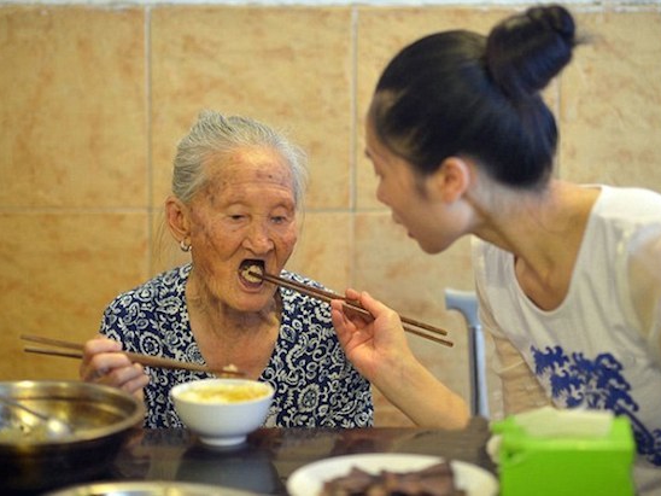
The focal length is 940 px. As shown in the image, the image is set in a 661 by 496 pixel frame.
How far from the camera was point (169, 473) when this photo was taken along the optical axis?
1441 mm

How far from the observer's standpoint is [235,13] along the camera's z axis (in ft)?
8.58

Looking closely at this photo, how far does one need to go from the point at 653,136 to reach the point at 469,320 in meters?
0.78

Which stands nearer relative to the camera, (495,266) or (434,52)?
(434,52)

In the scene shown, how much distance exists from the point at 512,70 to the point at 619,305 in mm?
412

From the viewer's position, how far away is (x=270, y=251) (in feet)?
6.60

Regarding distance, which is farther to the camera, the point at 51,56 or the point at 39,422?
the point at 51,56

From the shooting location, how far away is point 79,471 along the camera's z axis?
52.2 inches

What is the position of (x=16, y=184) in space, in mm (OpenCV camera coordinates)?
(-898, -183, 2681)

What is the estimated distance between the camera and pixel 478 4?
8.61 ft

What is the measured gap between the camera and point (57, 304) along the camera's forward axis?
2.73 meters

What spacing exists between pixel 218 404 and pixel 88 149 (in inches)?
54.2

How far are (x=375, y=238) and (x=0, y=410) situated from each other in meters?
1.38

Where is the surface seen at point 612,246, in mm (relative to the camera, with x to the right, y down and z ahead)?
(447, -2, 1481)

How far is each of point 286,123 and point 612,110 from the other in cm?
93

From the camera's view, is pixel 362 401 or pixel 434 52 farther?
pixel 362 401

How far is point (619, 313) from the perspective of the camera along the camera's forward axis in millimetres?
1492

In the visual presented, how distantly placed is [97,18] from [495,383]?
1533mm

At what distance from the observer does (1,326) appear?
2742 millimetres

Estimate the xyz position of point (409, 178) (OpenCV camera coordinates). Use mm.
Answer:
(129, -114, 1523)

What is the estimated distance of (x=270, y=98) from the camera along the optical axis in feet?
8.68

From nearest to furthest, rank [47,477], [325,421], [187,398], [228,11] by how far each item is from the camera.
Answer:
1. [47,477]
2. [187,398]
3. [325,421]
4. [228,11]

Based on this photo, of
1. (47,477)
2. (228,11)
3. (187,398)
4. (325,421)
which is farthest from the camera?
(228,11)
